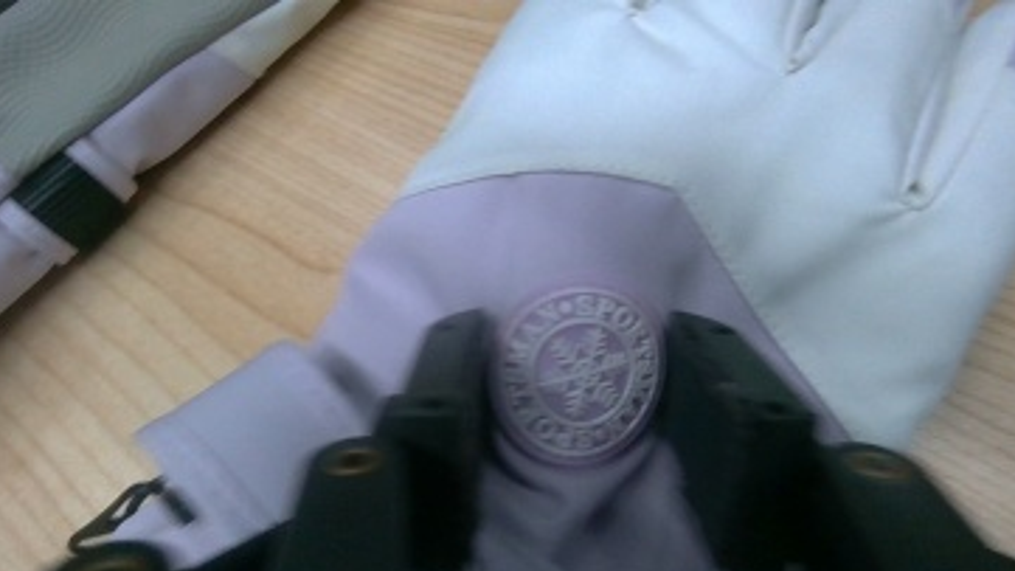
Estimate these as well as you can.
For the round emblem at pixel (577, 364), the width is 2.5cm.
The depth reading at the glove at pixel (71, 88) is 14.0cm.
